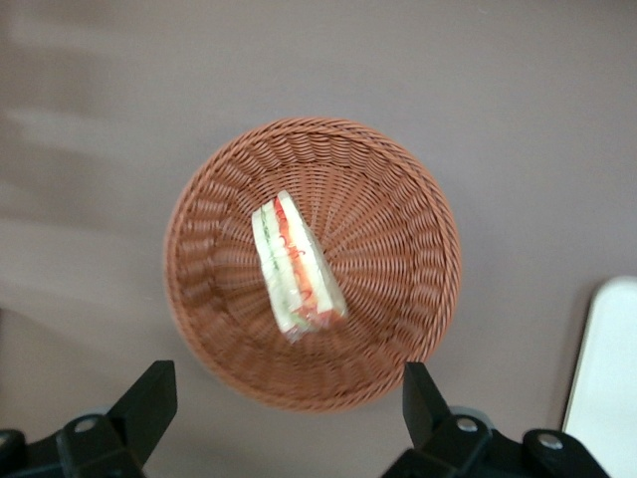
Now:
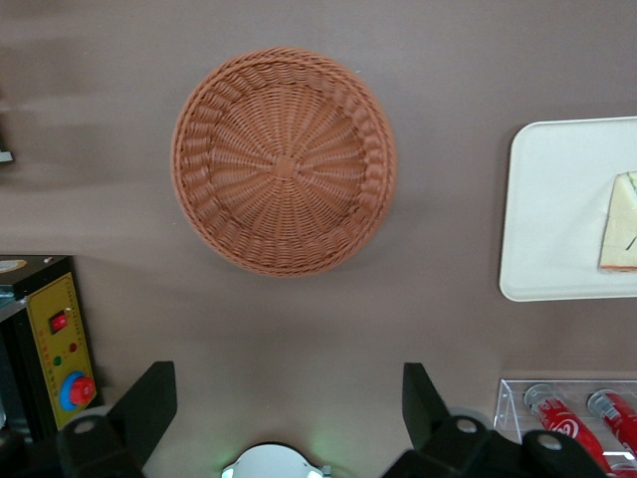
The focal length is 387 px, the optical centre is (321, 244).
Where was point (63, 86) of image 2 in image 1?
[68, 103]
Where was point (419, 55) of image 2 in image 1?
[500, 172]
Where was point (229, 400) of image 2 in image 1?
out of view
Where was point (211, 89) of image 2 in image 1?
[249, 147]
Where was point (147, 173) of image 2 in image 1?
[135, 228]
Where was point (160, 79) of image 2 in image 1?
[188, 123]
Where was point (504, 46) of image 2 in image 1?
[599, 186]
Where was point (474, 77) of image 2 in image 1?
[559, 211]
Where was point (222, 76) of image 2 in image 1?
[267, 136]
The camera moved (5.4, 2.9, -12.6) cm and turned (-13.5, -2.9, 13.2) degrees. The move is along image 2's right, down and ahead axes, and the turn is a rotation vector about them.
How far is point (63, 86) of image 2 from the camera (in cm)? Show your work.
Match in image 1: (68, 103)
Lens distortion: small
Without the rotation = (68, 103) rotated by (13.5, 2.9, -13.2) degrees = (34, 64)
Shift in x = 34 − 63 = -29 px
Pixels from centre = 34 − 321 = -287 px
Depth = (focal length × move right − pixels from centre × move ahead) ÷ shift = (387 × 5.4 − (-287) × (-12.6)) ÷ (-29) = (2089.8 − 3616.2) ÷ (-29) = -1526.4 ÷ (-29) = 52.6 cm
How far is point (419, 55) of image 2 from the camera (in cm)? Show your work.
Match in image 1: (500, 172)
Lens distortion: small
Without the rotation = (500, 172) rotated by (13.5, 2.9, -13.2) degrees = (507, 21)
Shift in x = 507 − 419 = 88 px
Pixels from centre = 507 − 321 = 186 px
Depth = (focal length × move right − pixels from centre × move ahead) ÷ shift = (387 × 5.4 − 186 × (-12.6)) ÷ 88 = (2089.8 − (-2343.6)) ÷ 88 = 4433.4 ÷ 88 = 50.4 cm
